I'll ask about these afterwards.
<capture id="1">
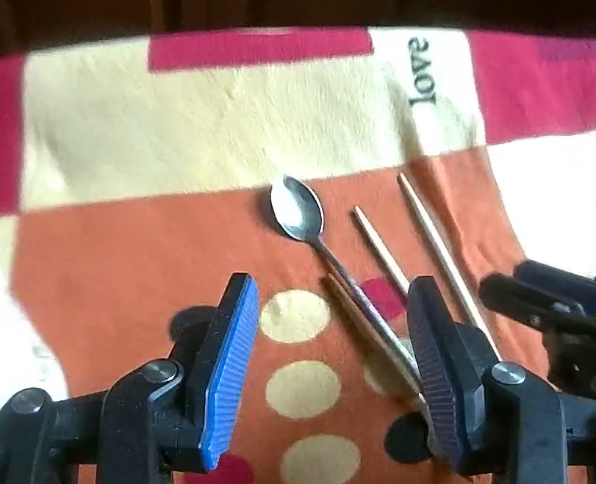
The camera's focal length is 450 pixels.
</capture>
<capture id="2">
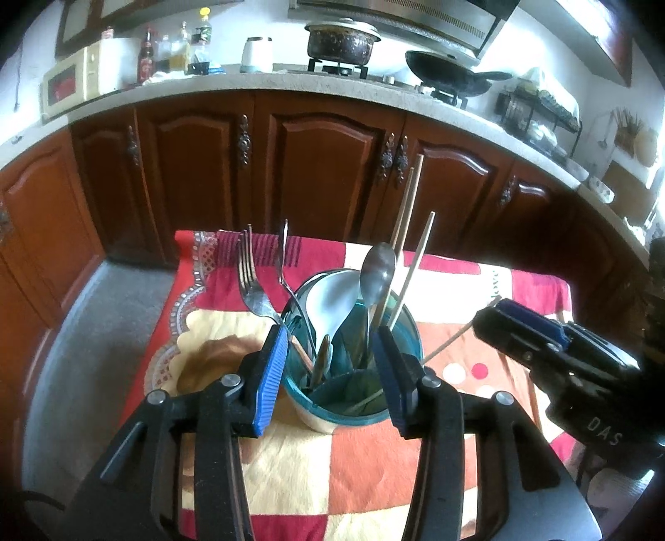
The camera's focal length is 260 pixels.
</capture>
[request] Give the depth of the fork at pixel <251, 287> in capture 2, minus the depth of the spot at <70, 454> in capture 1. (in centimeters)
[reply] 8.4
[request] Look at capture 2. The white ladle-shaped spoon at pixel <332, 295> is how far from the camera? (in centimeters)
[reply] 21.4
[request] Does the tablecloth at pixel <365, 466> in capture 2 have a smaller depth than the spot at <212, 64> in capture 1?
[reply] yes
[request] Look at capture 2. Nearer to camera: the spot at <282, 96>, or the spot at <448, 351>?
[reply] spot at <448, 351>
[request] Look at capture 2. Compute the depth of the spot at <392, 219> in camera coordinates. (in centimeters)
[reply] 79.5
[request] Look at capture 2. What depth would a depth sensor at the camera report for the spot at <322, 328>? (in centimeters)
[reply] 22.0
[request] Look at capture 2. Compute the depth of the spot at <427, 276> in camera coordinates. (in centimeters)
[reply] 39.4
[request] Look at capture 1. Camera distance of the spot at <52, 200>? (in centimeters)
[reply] 26.9
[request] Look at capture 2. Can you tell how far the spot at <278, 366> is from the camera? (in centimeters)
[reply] 10.4
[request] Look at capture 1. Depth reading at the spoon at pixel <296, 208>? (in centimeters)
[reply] 28.1
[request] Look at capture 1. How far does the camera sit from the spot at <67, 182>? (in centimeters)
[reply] 27.4
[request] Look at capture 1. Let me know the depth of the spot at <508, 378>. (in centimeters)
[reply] 7.6
